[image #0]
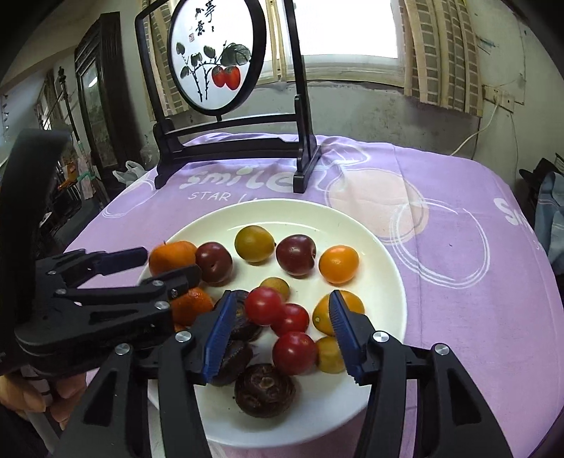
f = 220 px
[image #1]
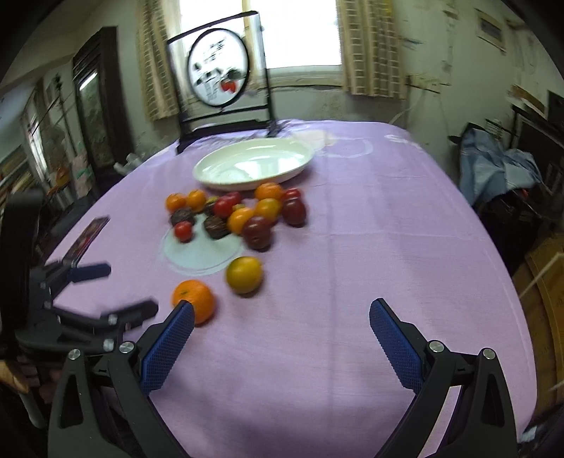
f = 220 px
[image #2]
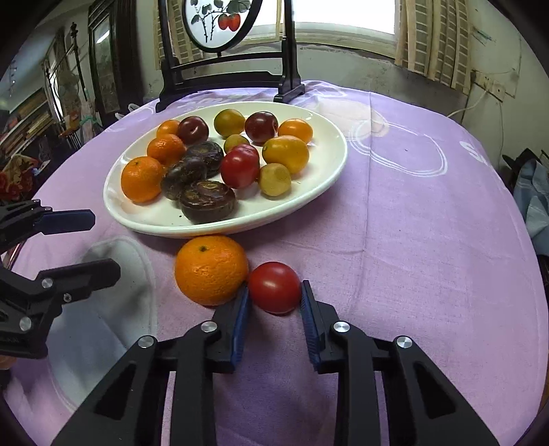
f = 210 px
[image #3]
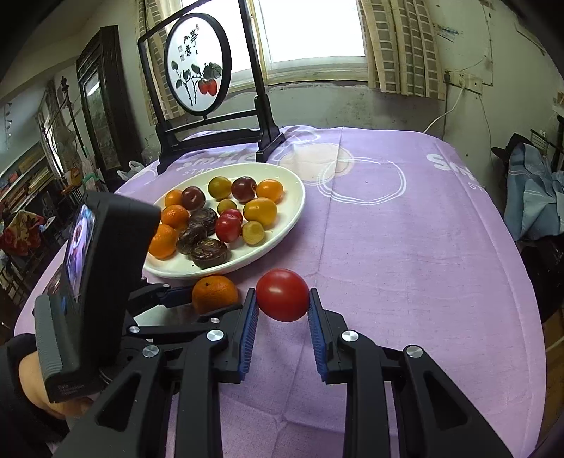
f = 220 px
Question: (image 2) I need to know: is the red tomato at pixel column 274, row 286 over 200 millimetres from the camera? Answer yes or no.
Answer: No.

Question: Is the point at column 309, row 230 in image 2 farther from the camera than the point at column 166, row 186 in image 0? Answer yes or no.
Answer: No.

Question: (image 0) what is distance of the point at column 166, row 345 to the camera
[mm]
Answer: 66 millimetres.

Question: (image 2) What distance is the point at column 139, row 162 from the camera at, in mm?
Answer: 155 millimetres.

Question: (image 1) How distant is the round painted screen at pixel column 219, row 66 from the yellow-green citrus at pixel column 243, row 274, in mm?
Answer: 676 millimetres.

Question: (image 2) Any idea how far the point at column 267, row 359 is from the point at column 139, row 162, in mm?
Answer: 187 millimetres.

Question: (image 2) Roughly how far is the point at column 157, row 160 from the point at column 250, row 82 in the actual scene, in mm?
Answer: 333 millimetres.

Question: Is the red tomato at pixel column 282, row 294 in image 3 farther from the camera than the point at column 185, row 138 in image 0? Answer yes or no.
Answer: No.

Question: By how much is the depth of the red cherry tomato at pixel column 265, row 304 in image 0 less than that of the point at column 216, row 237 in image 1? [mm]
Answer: 155 millimetres.

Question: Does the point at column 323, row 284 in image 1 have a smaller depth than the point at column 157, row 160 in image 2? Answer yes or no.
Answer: No.

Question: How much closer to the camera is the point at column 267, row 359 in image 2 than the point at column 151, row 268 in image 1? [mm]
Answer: 168 millimetres.

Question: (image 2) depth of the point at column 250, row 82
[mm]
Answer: 378 millimetres.

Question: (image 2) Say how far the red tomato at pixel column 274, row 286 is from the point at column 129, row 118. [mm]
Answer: 591 millimetres.

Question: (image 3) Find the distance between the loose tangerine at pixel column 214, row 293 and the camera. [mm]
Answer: 183 millimetres.

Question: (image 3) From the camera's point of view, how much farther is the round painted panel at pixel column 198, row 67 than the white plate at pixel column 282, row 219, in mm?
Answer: 88 millimetres.

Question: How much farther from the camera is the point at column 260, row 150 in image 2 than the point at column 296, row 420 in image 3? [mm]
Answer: 109 millimetres.

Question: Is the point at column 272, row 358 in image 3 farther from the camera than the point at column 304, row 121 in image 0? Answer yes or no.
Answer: No.

